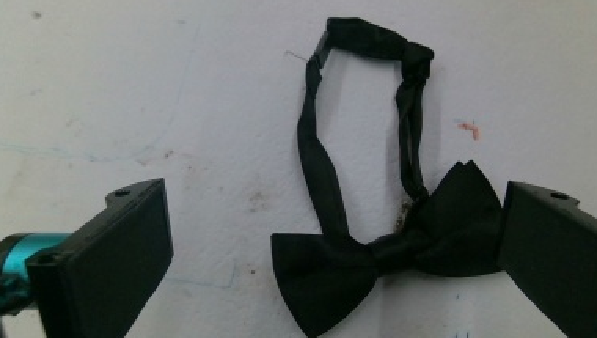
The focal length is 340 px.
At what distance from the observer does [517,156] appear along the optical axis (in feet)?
0.52

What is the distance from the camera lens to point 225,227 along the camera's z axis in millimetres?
166

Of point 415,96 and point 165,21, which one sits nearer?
point 415,96

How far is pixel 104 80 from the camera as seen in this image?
0.20 m

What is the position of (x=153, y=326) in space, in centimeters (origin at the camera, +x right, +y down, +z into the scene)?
(-6.8, 7.3, 15.7)

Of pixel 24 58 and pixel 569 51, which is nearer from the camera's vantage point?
pixel 569 51

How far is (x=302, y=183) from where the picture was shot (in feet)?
0.55

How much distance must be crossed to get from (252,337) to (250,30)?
162mm

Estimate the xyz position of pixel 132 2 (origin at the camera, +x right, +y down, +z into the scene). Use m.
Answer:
(-0.105, -0.105, 0.215)

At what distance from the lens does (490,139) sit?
0.16 metres

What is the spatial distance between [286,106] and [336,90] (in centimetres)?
2.8

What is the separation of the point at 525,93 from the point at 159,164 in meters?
0.19

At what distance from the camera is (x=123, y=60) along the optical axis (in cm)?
20.3

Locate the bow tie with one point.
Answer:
[382, 260]

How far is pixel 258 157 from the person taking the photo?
0.17 m

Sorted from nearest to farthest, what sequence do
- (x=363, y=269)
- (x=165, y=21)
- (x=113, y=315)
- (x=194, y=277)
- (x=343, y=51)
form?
(x=113, y=315)
(x=363, y=269)
(x=194, y=277)
(x=343, y=51)
(x=165, y=21)

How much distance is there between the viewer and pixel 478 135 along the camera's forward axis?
164mm

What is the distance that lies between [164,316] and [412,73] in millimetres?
167
